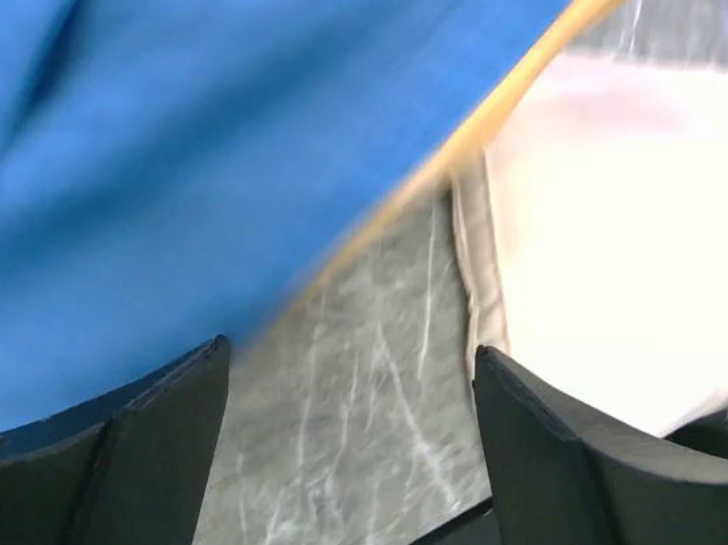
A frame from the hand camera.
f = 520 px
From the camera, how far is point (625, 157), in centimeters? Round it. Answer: Its depth is about 35 cm.
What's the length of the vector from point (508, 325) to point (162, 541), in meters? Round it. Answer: About 0.25 m apart.
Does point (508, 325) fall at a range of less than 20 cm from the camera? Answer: no
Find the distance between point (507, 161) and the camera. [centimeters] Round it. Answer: Point (507, 161) sits about 32 cm away.
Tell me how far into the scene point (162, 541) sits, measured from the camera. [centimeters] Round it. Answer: Estimated at 10 cm.
